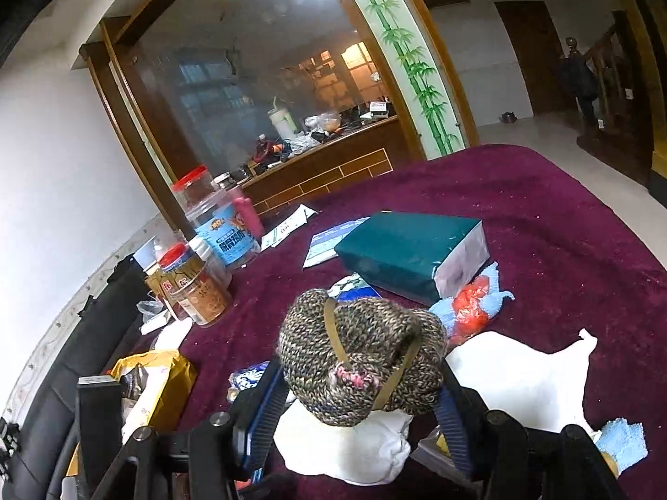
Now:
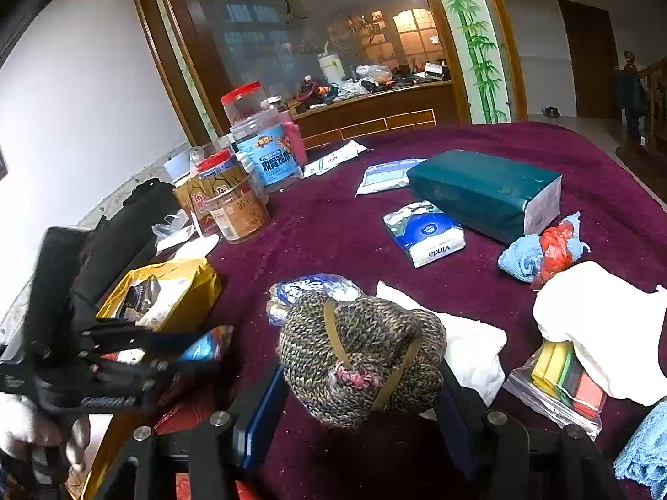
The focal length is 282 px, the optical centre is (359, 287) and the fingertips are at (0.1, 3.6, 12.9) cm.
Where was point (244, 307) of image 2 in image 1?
[213, 396]
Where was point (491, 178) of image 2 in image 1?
[403, 246]
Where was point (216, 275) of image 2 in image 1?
[189, 363]
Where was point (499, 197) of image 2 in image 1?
[410, 268]
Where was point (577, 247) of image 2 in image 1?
[493, 303]
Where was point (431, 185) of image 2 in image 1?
[356, 259]
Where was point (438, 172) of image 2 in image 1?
[360, 245]
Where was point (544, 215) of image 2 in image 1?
[465, 268]
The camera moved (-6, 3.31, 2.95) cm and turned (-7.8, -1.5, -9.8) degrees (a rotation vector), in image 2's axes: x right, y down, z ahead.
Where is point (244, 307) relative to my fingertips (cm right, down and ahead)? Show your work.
In image 1: (213, 396)
Lens distortion: too large to triangulate
Depth ≈ 27.3 cm
Right of the camera ≈ -11.8 cm
Down from the camera ≈ 2.0 cm
Offset = (right, down, depth) − fingertips = (-11.8, 2.0, 27.3) − (0.1, 3.6, 12.9) = (-11.9, -1.6, 14.4) cm
If I closed now, would that point be between the fingertips? no
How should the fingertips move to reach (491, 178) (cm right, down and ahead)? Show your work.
In image 1: (403, 246)
Lens distortion: too large to triangulate
Depth ≈ 22.0 cm
Right of the camera ≈ 11.9 cm
Down from the camera ≈ -9.8 cm
Offset = (right, down, depth) − fingertips = (11.9, -9.8, 22.0) − (0.1, 3.6, 12.9) = (11.8, -13.4, 9.1) cm
If I closed now, would that point be between the fingertips? no
